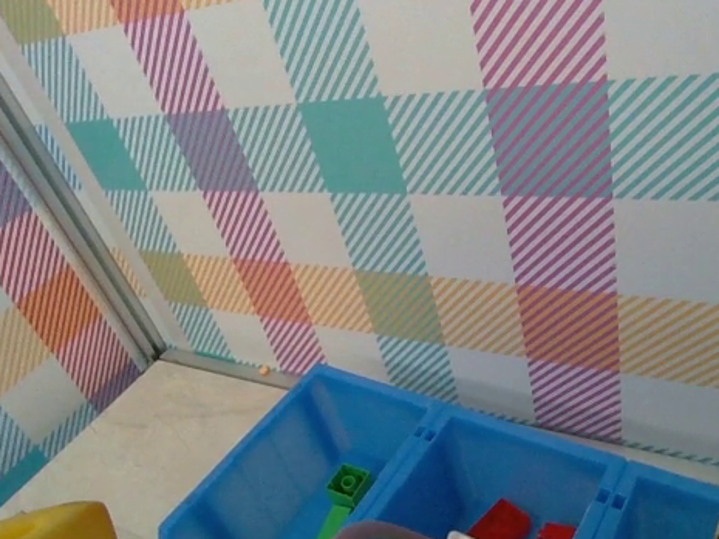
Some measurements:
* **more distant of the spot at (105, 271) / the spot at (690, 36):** the spot at (105, 271)
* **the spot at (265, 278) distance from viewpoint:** 719 mm
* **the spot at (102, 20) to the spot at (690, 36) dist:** 515 mm
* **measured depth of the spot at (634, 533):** 412 mm
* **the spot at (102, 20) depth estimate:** 606 mm
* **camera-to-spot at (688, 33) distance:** 353 mm
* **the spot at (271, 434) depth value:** 552 mm
